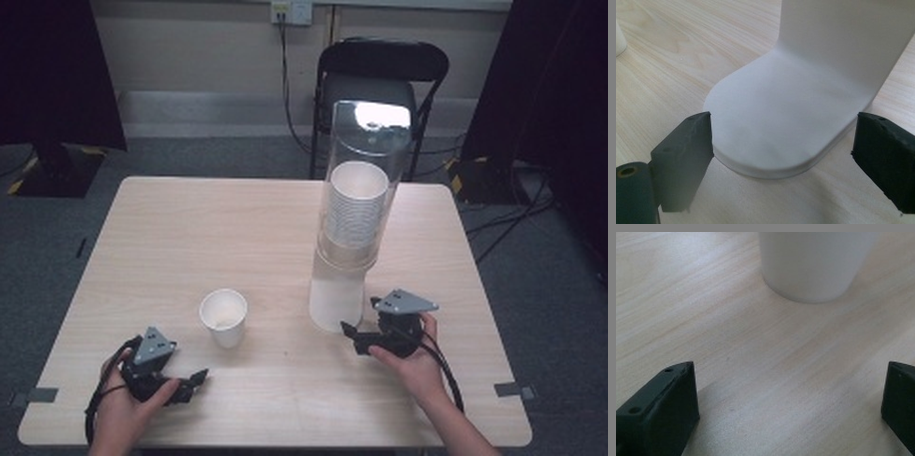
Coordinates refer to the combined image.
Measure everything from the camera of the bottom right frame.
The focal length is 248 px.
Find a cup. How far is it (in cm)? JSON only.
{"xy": [817, 258], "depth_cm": 11.1}
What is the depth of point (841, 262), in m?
0.114
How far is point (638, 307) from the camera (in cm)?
13.6
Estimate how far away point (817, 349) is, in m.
0.123
